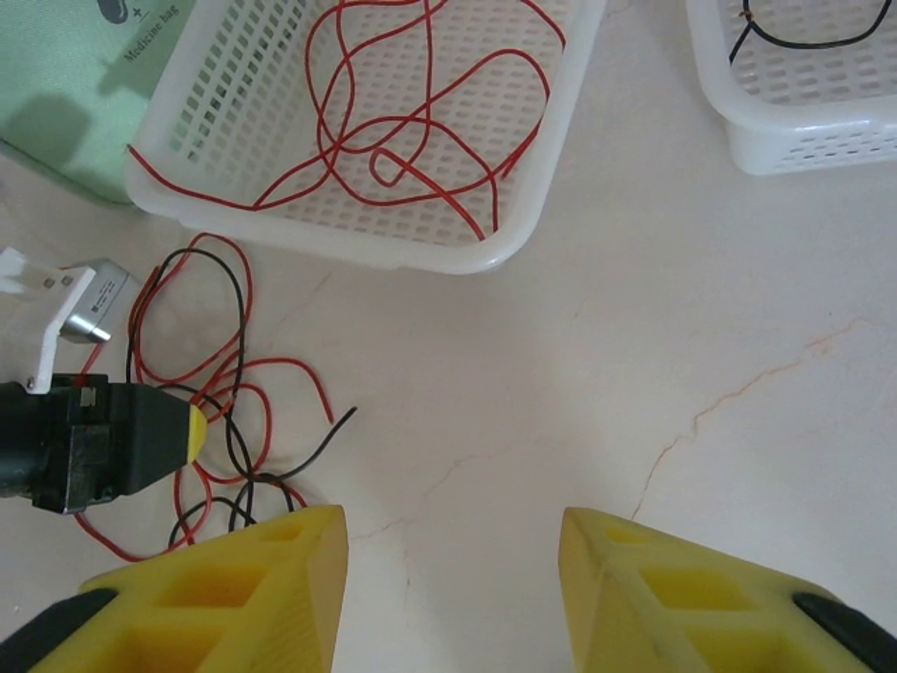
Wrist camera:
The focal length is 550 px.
which way from the white basket at (231, 118) are the jaws in the image, right or left?
right
the spot where the green pouch at (81, 62) is: what camera-relative move (left/right, up/down, forward/back) gets the white basket at (231, 118) there? Measure in centimeters. Count right and down and forward as positive.
[-9.5, -3.1, -1.8]
